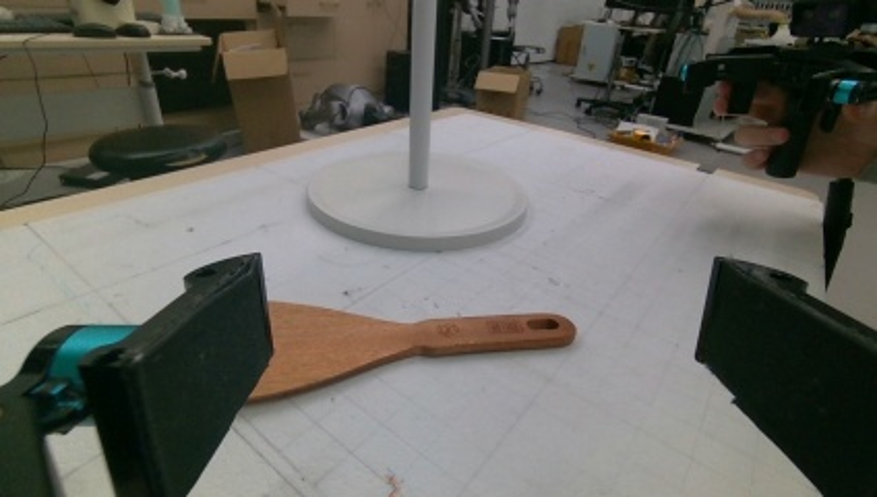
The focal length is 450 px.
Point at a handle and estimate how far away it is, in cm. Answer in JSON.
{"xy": [491, 334], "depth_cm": 25.7}
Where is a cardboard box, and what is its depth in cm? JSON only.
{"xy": [503, 81], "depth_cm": 295.7}
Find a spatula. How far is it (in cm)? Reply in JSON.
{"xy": [334, 344], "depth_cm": 24.3}
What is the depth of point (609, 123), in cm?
347.8
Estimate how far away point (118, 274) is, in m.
0.295
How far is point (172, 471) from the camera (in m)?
0.058
